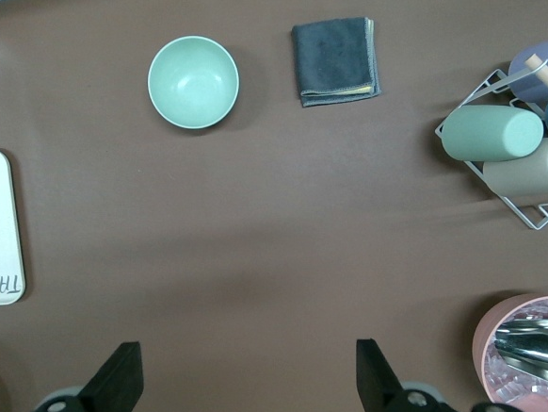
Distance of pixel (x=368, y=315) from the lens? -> Estimated at 59.9 centimetres.
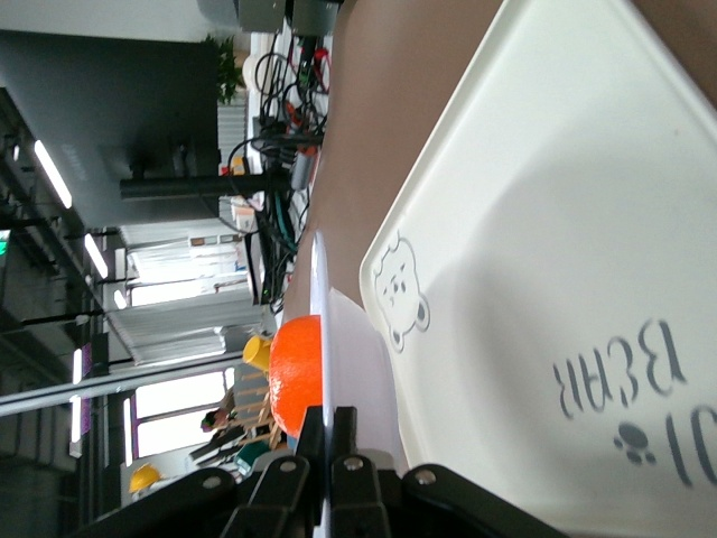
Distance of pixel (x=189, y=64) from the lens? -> Estimated at 72.2 centimetres.
